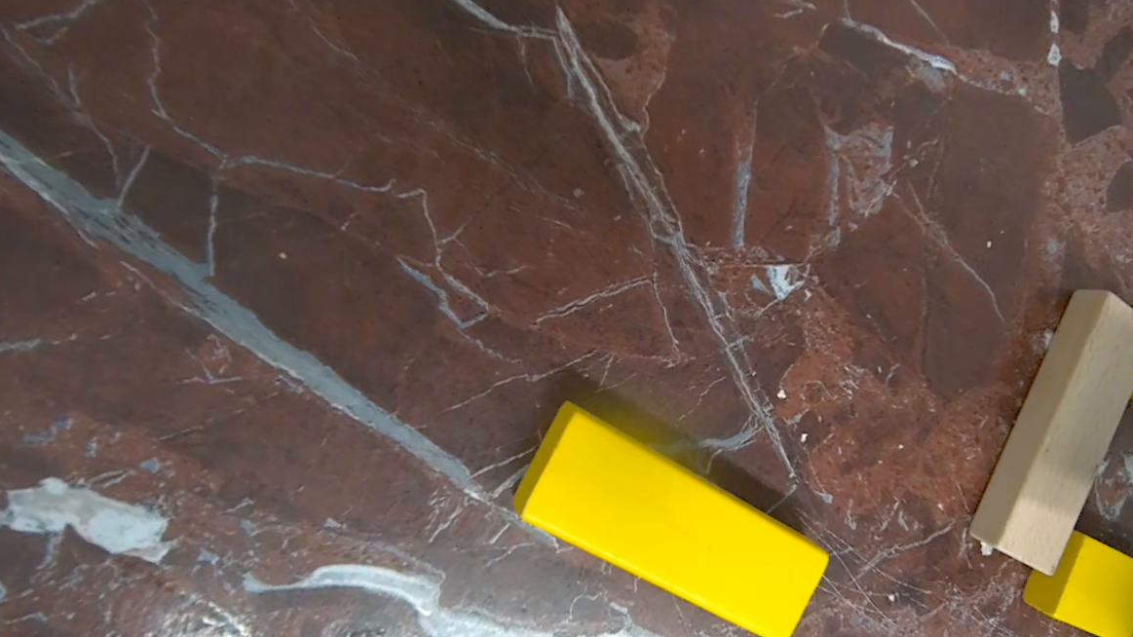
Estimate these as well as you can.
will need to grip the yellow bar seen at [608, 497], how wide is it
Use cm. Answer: 3.0 centimetres
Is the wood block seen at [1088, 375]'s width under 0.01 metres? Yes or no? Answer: no
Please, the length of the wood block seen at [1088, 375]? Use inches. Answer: 3.5 inches
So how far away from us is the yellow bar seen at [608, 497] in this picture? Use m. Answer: 0.173 metres
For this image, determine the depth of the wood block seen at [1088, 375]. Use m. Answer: 0.221 metres
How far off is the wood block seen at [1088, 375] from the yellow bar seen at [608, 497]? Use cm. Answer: 16.8 centimetres
